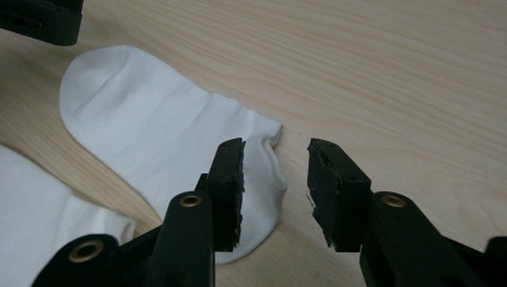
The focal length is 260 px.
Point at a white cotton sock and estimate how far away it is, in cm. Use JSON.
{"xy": [152, 123], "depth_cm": 17.8}
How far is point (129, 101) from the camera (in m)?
0.189
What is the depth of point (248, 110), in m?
0.168
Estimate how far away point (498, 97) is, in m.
0.175
